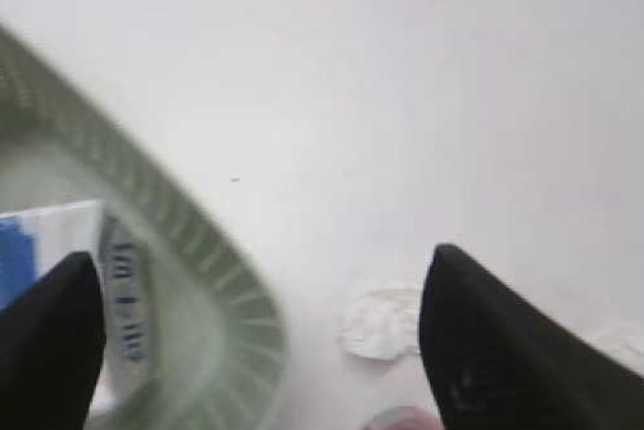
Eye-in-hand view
Question: How far is it, along the gripper's heading, from the fingertips to the basket at (231, 308)? I need it in cm.
Answer: around 17.8 cm

Question: Which way should you move, and how far in each direction, so you point directly at the basket at (231, 308)? I need it in cm.
Answer: 1.6 cm to the left, then 13.5 cm down

